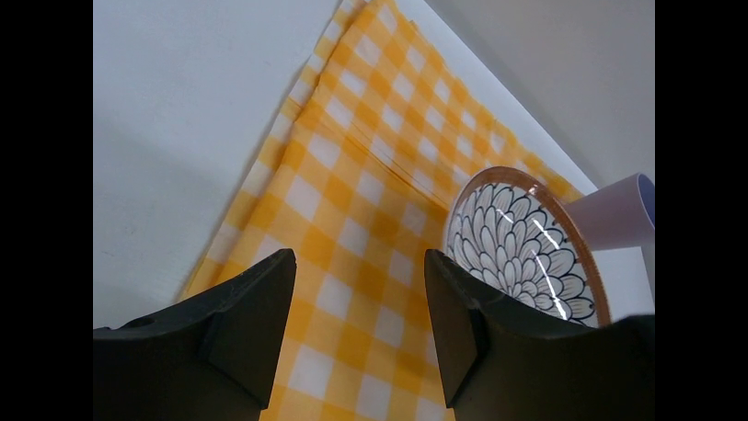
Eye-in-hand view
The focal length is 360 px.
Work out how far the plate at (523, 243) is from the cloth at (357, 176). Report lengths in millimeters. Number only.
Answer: 165
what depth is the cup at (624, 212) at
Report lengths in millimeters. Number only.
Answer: 402
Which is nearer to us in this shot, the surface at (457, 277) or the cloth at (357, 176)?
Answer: surface at (457, 277)
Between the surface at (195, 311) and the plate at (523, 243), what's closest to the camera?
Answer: surface at (195, 311)
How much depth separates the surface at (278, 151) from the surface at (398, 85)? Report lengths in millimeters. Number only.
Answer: 116
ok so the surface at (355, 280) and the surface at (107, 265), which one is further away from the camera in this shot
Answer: surface at (355, 280)
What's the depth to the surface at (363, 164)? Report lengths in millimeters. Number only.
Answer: 308
